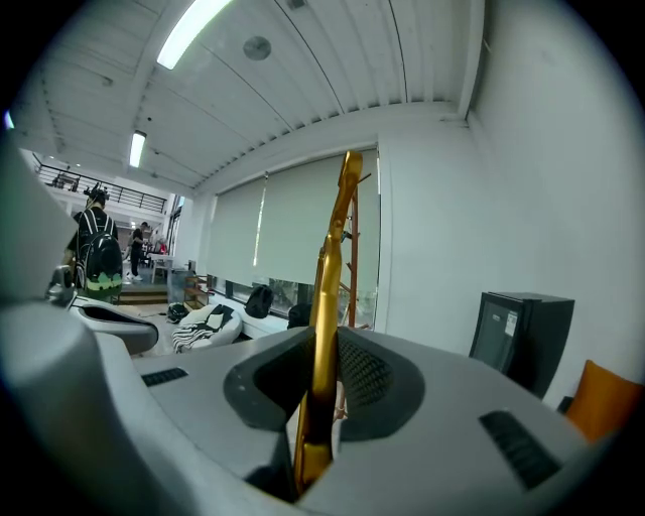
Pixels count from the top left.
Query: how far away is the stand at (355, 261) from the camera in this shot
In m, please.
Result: 0.78 metres
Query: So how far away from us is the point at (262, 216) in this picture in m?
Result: 2.21 metres
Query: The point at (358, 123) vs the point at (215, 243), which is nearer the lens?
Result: The point at (358, 123)
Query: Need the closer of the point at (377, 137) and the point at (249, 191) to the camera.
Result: The point at (377, 137)
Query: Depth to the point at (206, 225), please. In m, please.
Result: 2.91 metres
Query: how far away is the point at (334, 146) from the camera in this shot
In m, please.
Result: 1.70 metres
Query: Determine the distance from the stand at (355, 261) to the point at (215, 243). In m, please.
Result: 3.20 metres
